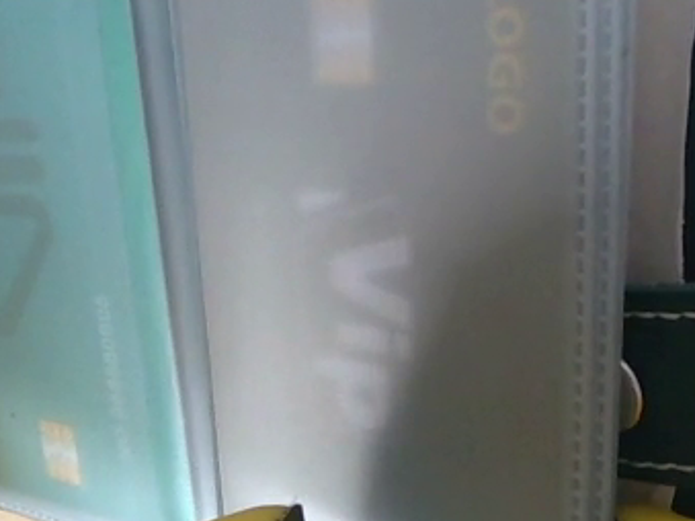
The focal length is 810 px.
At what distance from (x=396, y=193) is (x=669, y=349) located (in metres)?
0.034

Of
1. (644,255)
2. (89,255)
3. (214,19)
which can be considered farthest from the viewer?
(89,255)

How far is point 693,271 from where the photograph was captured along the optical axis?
7.8 cm

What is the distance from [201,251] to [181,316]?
11 mm

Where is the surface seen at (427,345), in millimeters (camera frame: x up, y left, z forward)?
(-10, -9, 93)

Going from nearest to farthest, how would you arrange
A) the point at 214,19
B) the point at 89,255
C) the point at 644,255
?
the point at 644,255, the point at 214,19, the point at 89,255

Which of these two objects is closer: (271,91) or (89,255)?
(271,91)

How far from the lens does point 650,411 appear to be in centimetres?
7.9

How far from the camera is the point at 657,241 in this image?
0.079 metres

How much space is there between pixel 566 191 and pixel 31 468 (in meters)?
0.108

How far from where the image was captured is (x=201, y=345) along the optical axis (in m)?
0.114

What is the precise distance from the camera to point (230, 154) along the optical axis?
0.338 ft

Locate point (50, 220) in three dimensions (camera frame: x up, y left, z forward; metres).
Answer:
(0.006, 0.044, 0.125)

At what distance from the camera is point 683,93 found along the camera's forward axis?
0.249 ft

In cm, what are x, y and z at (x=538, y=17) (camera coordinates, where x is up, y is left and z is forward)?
(2.4, -1.9, 7.8)

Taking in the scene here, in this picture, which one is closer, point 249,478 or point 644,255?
point 644,255

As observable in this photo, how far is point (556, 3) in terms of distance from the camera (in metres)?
0.076

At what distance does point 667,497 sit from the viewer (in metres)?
0.086

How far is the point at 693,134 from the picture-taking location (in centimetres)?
7.6

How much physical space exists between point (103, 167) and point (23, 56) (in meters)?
0.021
